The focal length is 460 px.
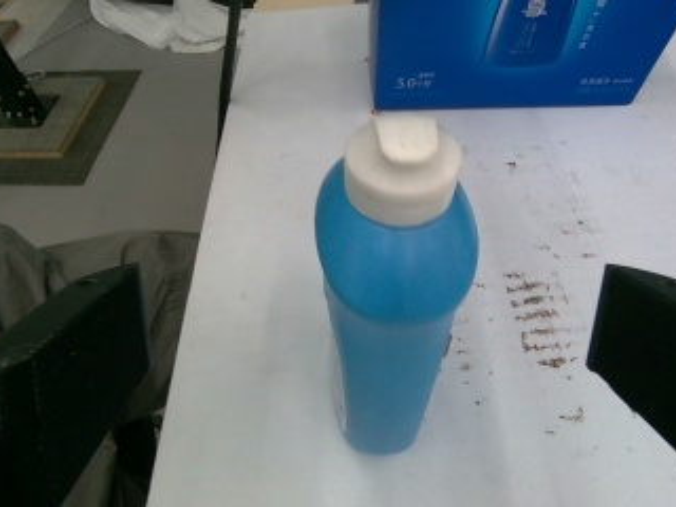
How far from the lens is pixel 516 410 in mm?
270

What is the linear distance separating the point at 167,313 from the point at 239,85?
248 millimetres

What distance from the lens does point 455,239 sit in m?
0.135

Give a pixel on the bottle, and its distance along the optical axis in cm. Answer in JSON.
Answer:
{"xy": [396, 307], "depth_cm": 13.5}

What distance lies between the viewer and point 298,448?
260 millimetres

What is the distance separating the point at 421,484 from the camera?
0.247 meters

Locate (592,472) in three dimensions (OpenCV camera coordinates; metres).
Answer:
(0.137, 0.118, 0.250)

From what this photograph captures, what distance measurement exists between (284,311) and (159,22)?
1.892 m

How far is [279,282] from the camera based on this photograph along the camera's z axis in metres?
0.329

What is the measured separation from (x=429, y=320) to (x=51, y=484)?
0.103m

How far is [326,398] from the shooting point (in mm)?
277

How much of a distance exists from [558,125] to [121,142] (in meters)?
1.391

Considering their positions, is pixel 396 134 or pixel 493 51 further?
pixel 493 51

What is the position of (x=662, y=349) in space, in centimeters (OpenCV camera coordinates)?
(5.5, 1.6, 8.0)

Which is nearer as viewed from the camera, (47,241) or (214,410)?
(214,410)

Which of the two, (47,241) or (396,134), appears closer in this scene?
(396,134)

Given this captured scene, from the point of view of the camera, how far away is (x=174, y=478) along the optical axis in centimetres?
25.1

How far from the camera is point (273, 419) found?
10.64 inches
